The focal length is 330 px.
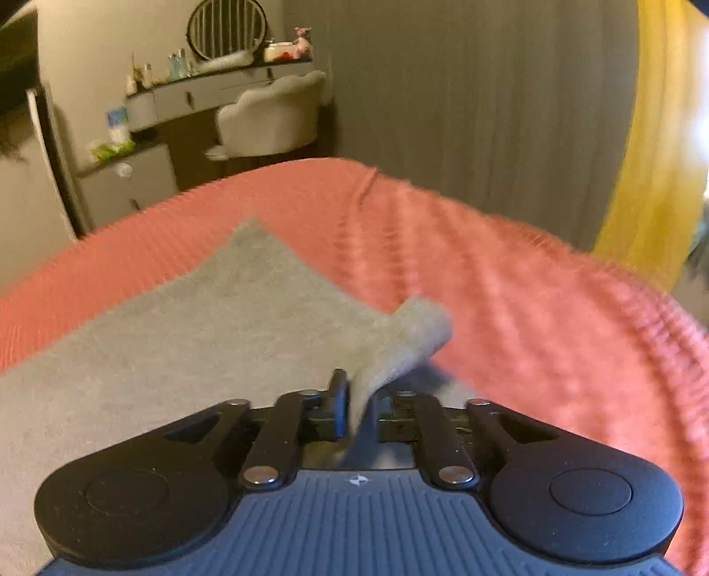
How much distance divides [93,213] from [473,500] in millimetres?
1415

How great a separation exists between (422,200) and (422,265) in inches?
5.25

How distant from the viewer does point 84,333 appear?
0.708 ft

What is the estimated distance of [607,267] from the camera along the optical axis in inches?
10.77

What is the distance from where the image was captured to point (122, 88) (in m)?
0.96

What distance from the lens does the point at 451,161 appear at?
929 millimetres

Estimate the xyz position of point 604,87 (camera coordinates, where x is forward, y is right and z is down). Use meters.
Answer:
(0.484, 0.568, -0.500)

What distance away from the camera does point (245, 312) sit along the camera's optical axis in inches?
9.10

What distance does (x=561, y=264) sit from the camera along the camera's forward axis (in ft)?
0.89

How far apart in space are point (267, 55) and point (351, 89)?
0.50 meters

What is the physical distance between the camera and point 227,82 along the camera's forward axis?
102.7cm

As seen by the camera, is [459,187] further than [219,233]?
Yes

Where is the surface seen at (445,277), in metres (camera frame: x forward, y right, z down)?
(0.248, 0.065, -0.019)

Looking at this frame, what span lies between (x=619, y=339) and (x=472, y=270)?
0.14 meters

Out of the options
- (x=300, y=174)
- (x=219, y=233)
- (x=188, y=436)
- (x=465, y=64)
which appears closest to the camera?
(x=188, y=436)

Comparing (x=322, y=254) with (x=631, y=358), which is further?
(x=322, y=254)

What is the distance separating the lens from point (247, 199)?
0.40 metres

